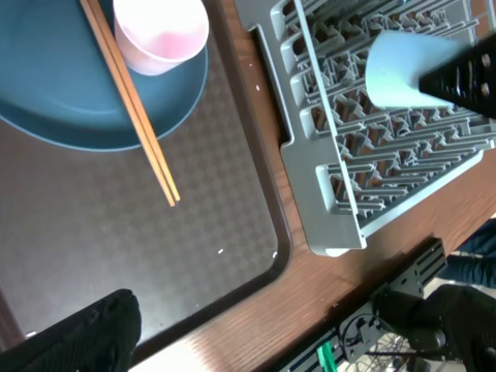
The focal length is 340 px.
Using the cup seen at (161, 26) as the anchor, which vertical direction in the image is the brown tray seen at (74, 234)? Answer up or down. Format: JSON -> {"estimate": "down"}
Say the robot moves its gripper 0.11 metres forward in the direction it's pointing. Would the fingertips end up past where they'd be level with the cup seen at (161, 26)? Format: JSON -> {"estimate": false}
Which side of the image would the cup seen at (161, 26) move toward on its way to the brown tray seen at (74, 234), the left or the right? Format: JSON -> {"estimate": "left"}
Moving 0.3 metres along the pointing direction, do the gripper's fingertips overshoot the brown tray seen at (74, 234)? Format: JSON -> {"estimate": true}
